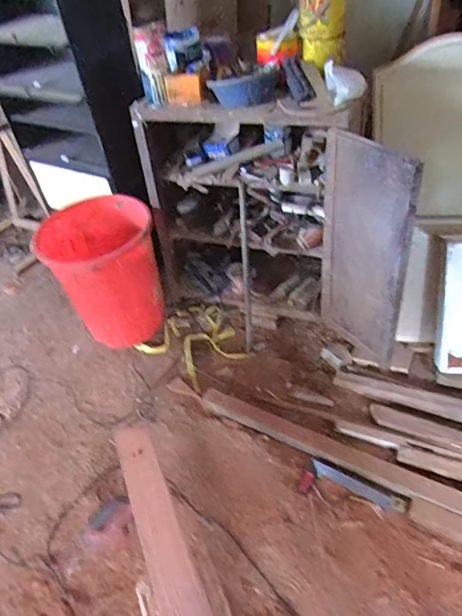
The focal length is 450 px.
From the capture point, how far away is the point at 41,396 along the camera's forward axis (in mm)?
1931

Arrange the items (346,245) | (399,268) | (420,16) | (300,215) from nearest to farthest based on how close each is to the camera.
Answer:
1. (399,268)
2. (346,245)
3. (300,215)
4. (420,16)

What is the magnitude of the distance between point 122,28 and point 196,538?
1.778m

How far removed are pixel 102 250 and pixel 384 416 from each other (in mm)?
1380

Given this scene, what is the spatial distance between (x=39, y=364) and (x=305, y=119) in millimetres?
1532

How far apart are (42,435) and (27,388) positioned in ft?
0.909

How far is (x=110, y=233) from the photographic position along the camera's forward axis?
2.025 metres

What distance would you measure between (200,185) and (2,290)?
1434mm

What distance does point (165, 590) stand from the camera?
0.624 meters

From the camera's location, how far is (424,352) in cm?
184.7

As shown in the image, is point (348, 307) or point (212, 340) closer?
point (348, 307)

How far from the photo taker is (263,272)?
195.5 cm

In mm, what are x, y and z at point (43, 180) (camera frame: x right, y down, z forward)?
(-899, -610, 2181)

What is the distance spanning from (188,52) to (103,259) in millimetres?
820

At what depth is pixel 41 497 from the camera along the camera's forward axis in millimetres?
1596

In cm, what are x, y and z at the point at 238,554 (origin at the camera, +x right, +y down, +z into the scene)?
(2.2, 76.3, 140.6)

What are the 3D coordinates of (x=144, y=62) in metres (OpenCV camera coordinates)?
(-0.286, -0.815, 1.510)

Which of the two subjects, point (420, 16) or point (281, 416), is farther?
point (420, 16)

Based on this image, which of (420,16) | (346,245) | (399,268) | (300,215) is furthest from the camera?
(420,16)

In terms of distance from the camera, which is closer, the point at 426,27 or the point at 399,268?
the point at 399,268

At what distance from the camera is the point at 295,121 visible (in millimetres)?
1482

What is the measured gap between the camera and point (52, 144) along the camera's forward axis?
6.555 feet

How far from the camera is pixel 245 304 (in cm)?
205.3
